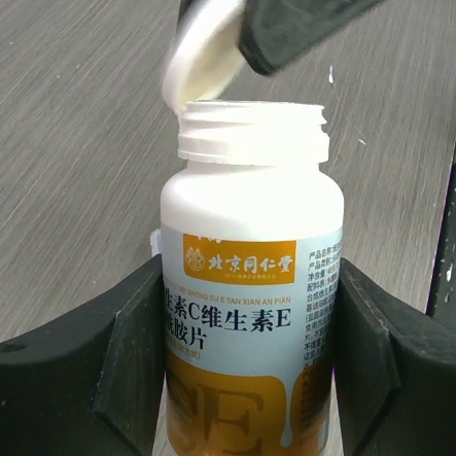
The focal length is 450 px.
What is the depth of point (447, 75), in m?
0.530
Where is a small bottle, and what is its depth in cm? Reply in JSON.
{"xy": [251, 206], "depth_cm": 9.9}
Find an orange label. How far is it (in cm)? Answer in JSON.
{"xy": [221, 260], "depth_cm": 10.2}
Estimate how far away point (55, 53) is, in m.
0.416
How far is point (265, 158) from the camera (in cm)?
10.0
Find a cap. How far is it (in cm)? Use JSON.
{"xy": [206, 62], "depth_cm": 11.3}
